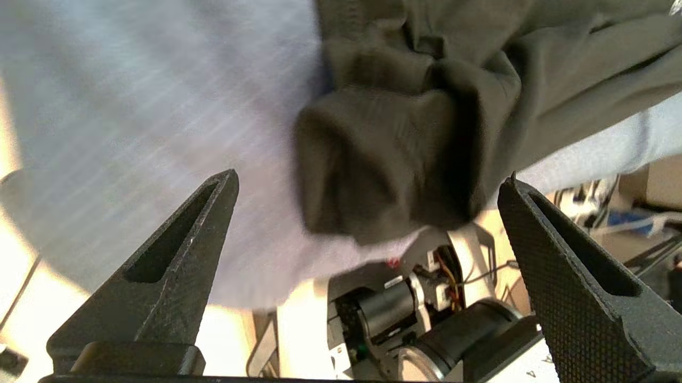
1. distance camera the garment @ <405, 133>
11.9 centimeters.
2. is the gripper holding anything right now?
no, nothing between the fingers
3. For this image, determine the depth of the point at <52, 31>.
12.7 centimeters.
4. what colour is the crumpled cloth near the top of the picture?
dark olive grey
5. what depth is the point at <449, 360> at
44.1 centimeters.
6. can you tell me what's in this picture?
two black gripper fingers are open over a dark crumpled cloth lying on a pale bluish-grey fabric, with some motors and wires visible near the bottom.
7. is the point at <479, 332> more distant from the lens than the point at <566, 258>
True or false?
True.
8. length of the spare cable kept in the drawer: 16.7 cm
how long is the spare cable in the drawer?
the spare cable is 16.7 cm long.
